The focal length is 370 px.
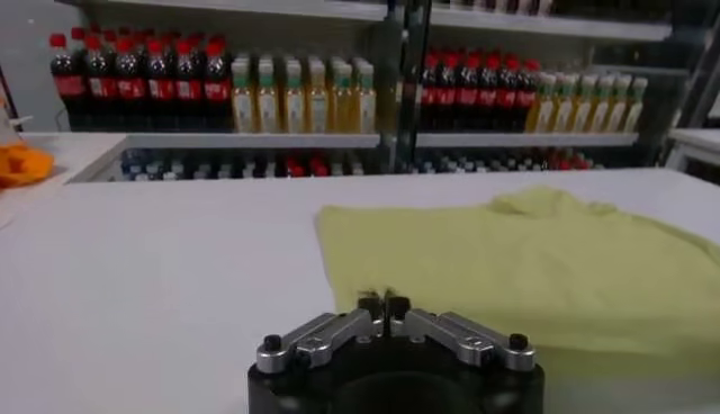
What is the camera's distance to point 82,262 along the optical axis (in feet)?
1.29

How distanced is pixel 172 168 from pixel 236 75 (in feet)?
1.20

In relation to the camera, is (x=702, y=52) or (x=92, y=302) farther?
(x=702, y=52)

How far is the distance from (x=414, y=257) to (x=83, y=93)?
1.00m

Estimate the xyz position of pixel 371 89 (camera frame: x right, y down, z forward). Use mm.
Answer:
(36, -375, 1128)

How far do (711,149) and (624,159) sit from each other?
0.32 meters

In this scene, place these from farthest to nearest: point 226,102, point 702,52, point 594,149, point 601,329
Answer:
point 594,149
point 702,52
point 226,102
point 601,329

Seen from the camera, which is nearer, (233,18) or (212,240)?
(212,240)

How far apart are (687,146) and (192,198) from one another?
4.752 feet

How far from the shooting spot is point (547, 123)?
127.5 centimetres

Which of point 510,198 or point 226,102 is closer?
point 510,198

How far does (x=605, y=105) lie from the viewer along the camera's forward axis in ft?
4.21

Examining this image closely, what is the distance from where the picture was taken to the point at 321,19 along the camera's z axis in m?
1.26

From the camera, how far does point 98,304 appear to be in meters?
0.34

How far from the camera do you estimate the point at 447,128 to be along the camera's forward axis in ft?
3.98

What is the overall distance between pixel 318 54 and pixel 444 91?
0.47m

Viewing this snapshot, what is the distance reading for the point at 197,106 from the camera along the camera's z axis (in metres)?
1.02

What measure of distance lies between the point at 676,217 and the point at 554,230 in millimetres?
254

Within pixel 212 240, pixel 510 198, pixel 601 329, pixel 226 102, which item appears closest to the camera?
pixel 601 329

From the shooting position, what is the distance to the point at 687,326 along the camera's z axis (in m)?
0.35

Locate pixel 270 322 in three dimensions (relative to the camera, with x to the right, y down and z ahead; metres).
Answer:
(-0.081, 0.099, 0.336)

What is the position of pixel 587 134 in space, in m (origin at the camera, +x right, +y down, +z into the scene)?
(0.803, -0.276, 1.298)

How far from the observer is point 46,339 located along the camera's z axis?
0.30 meters
